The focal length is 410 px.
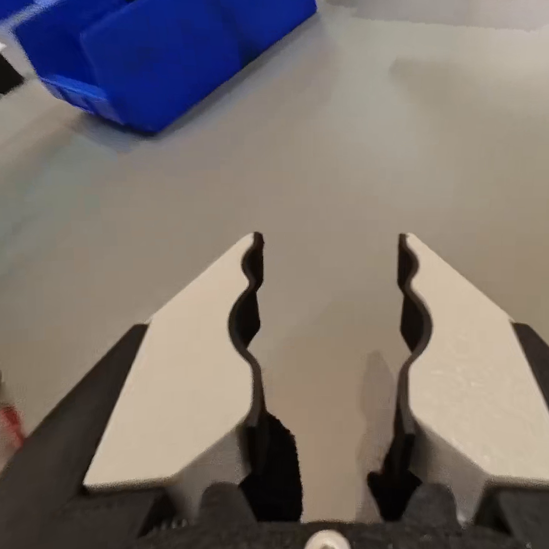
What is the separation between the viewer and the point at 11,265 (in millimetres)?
381

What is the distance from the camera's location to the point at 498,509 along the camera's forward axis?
55 millimetres

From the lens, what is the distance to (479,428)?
0.06 metres

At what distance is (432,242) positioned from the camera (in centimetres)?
22.1

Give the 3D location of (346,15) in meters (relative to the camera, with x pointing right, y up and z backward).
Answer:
(0.089, 0.300, -0.464)

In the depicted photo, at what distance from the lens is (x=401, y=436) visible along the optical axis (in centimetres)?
16.5

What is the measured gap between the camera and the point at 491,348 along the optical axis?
0.08m

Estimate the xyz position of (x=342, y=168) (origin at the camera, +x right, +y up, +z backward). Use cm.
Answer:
(5.3, 7.8, -29.4)

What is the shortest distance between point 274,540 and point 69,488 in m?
0.03

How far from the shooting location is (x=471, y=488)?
5.9 centimetres

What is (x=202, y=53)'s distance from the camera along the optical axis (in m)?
0.44

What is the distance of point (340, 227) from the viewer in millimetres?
258

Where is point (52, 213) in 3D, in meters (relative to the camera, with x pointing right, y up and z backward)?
(-0.200, 0.057, -0.418)
